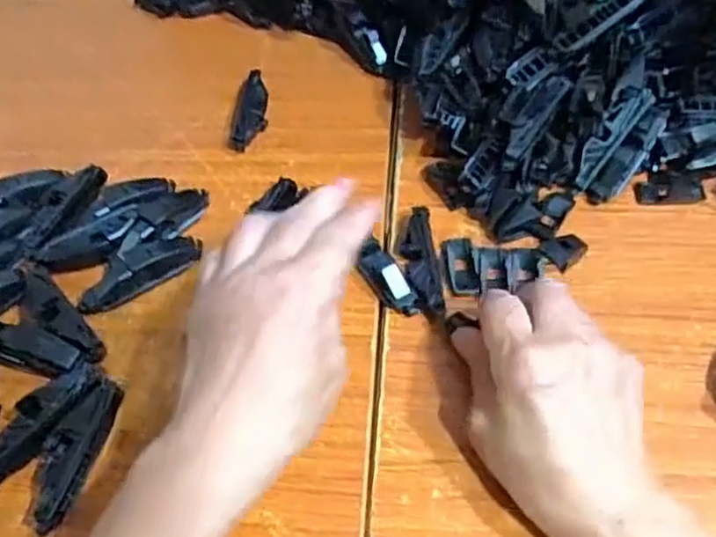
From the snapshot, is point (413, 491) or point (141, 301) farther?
point (141, 301)

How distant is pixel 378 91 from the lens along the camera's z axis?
1.789 ft

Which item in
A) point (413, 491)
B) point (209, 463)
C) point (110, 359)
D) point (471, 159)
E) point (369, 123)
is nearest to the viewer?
point (209, 463)

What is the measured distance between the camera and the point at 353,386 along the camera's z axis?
390 mm

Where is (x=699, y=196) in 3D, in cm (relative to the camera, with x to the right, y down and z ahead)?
(22.5, -4.7, 46.3)

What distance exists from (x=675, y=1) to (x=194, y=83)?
37.0cm

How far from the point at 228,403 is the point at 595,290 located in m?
0.242

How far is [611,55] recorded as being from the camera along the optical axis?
0.474 m

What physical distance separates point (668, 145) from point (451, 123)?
145 mm

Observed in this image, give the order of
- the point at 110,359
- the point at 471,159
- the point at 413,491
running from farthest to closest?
the point at 471,159 → the point at 110,359 → the point at 413,491

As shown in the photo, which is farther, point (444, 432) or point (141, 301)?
point (141, 301)

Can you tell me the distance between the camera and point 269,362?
30.6 centimetres

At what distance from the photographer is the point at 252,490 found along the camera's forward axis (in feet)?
0.965

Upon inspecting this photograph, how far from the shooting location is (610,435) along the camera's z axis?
31.2cm

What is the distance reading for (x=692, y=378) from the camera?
1.281ft

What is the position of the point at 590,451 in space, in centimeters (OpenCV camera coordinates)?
(10.1, 7.9, 30.6)

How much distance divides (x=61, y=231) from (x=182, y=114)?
15.1 cm

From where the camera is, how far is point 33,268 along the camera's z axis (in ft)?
1.472

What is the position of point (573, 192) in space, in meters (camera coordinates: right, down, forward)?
(0.143, -0.051, 0.467)

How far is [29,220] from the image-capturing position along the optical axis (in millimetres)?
470

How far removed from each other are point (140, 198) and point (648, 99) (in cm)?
33.9

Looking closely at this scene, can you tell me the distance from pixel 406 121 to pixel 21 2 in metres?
0.404

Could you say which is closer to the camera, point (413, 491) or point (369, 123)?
point (413, 491)
